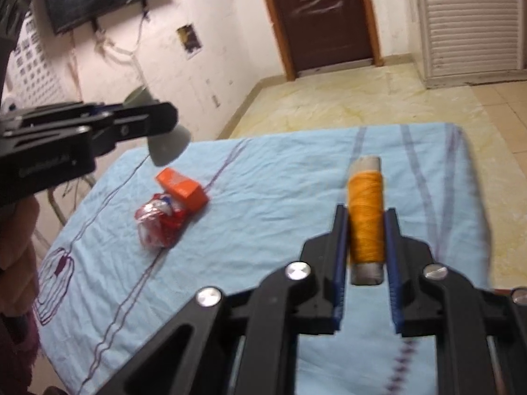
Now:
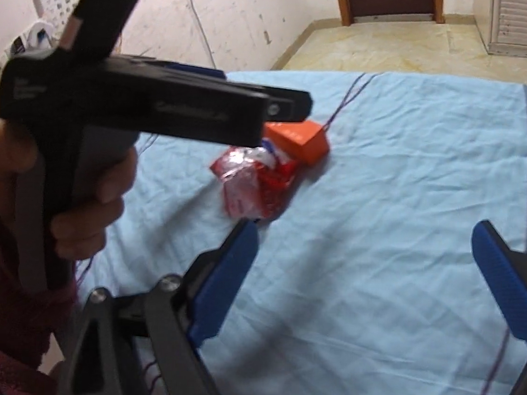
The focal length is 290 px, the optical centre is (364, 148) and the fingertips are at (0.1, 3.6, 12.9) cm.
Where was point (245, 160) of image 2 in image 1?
[152, 209]
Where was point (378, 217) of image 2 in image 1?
[228, 242]
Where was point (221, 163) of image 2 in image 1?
[139, 212]
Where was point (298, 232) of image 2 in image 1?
[183, 254]
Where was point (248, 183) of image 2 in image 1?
[153, 224]
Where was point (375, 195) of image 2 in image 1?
[229, 228]
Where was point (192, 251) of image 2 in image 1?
[127, 272]
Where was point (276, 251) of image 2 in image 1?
[170, 267]
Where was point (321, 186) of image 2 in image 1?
[200, 225]
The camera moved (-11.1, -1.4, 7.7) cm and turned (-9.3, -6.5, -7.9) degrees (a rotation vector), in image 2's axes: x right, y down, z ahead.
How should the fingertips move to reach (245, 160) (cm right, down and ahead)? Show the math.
Match in image 1: (152, 209)
Lens distortion: too large to triangulate
Depth by eye: about 18.3 cm
Right of the camera: about -8.0 cm
Down from the camera: about 0.8 cm
Offset = (right, down, depth) - fingertips = (-8.0, 0.8, 18.3) - (0.1, 3.6, 12.9) = (-8.1, -2.8, 5.4) cm
Is that point where the fingertips would close? no
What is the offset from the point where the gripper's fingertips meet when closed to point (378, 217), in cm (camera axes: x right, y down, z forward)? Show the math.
Match in image 1: (228, 242)
Lens distortion: too large to triangulate
Depth by eye: about 17.5 cm
Right of the camera = (x - centre x) * depth / focal length = (378 - 364) * 17.5 / 290 = 0.8 cm
Down from the camera = (y - centre y) * depth / focal length = (217 - 148) * 17.5 / 290 = 4.2 cm
Offset = (right, down, depth) - fingertips = (0.8, 4.2, 17.5) - (0.1, 3.6, 12.9) = (0.7, 0.6, 4.6) cm
Is that point where the fingertips would close? no
